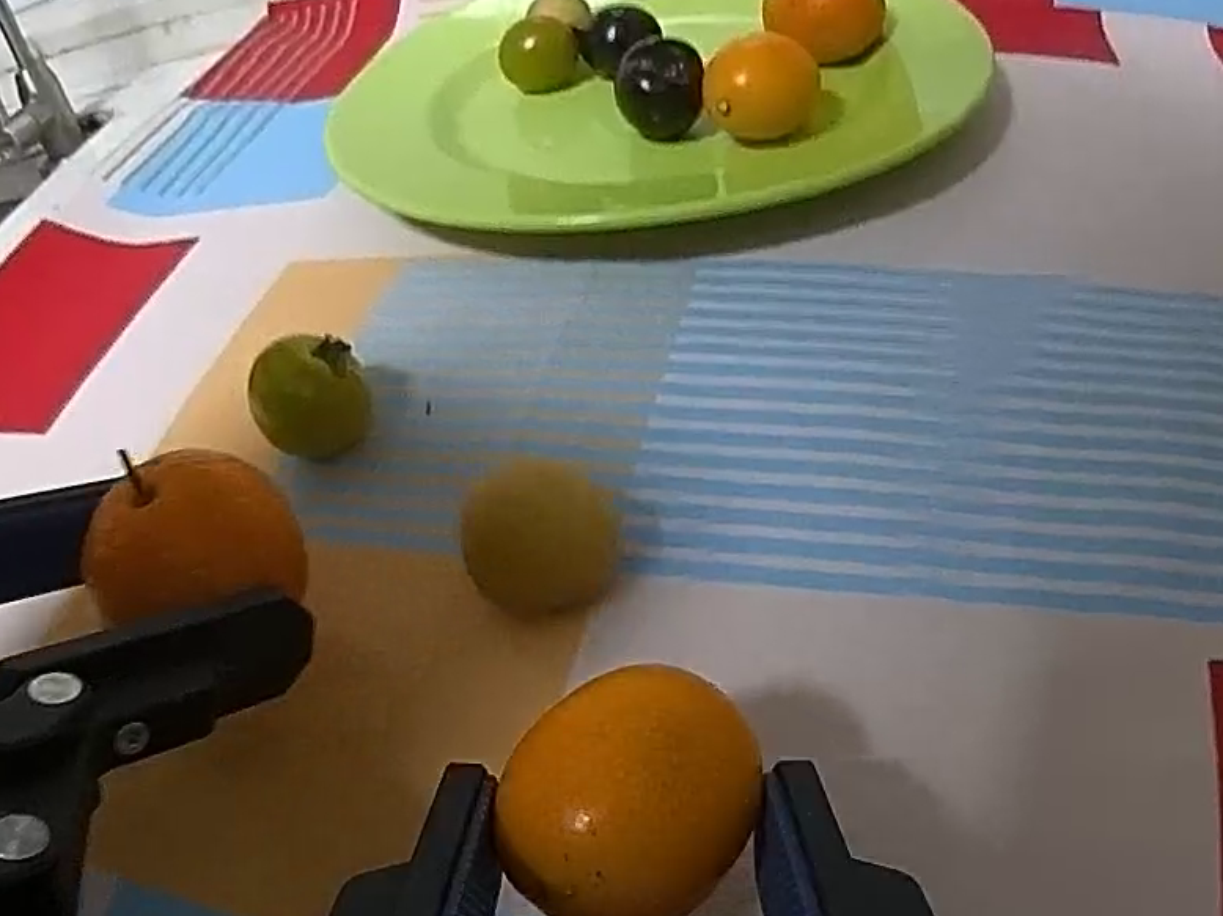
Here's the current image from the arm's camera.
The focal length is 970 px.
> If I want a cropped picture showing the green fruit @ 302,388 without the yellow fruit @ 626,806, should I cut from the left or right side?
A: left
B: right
B
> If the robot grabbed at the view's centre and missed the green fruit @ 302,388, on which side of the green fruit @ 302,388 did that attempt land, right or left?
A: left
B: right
B
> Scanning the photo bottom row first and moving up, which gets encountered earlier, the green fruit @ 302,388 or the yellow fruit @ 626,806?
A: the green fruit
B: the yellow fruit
B
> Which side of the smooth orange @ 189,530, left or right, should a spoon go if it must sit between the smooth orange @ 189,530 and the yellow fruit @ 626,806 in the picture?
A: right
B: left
A
